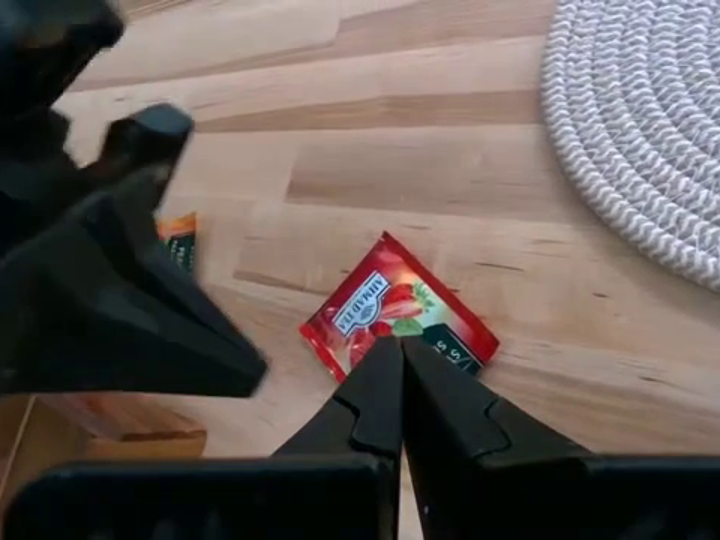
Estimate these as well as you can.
- what is distance of the woven mat near (711, 150) to the camera
- 0.168m
- How much further from the camera does the single sachet near (395, 318) appear to be than the spot at pixel (642, 285)?
- 0.043m
- How much depth separates the spot at pixel (252, 92) from the spot at pixel (113, 105)?
- 0.082m
- The spot at pixel (395, 263): less than 0.29m from camera?
- Yep
- Find the distance between the spot at pixel (74, 150) and the camera.
- 0.403m
- Please report the distance between the lens and the spot at pixel (278, 102).
- 0.293m
- Q: distance between the woven mat near (711, 150) and the single sachet near (395, 318)?
- 0.133m
- Where along the depth axis is the spot at pixel (69, 341), counting from the camera?
- 0.141m
